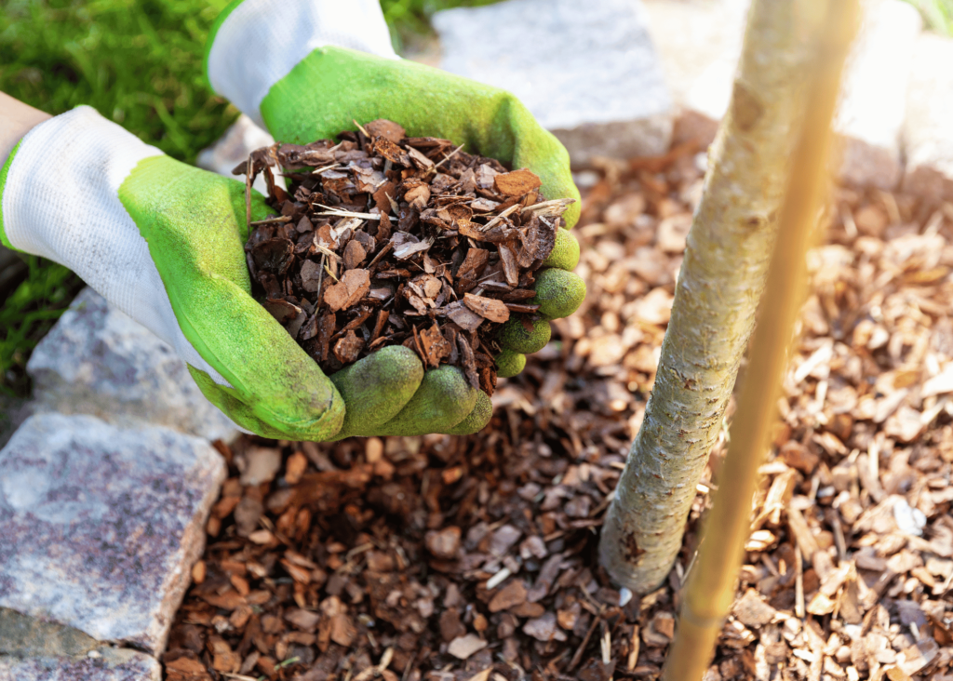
Tell me the width of the shredded wood mulch pile located at (x=397, y=247) in the real world. Around 5.5 inches
What is the depth value of the shredded wood mulch pile located at (x=397, y=247)? Around 17.8 inches
